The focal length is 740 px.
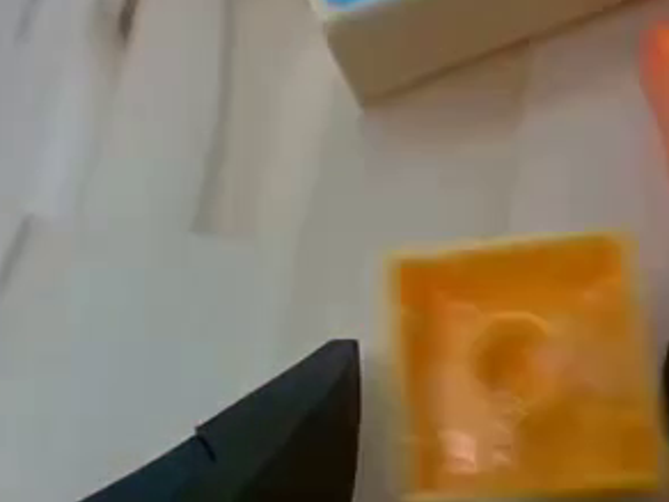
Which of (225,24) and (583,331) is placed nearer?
(583,331)

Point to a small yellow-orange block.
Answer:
(521, 363)

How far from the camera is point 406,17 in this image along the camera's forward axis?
113mm

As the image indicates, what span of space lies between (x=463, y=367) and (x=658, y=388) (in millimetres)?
36

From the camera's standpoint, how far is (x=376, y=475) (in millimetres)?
111

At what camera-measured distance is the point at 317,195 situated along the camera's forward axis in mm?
127

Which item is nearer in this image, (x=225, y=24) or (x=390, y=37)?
(x=390, y=37)

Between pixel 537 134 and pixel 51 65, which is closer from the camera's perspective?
pixel 537 134

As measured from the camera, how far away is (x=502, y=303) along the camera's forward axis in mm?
91

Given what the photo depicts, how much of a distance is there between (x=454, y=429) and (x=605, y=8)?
7.9 centimetres

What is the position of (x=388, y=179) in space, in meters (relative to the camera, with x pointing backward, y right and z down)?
(-0.124, 0.009, -0.012)

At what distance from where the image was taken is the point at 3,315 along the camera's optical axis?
135mm

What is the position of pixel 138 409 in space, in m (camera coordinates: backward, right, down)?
(-0.124, -0.030, 0.025)

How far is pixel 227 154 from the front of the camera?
13.4 centimetres

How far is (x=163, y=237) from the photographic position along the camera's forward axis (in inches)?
5.20

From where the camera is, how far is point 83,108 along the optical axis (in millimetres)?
145

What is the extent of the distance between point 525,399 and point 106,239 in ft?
0.264

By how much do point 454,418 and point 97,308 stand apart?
0.069m
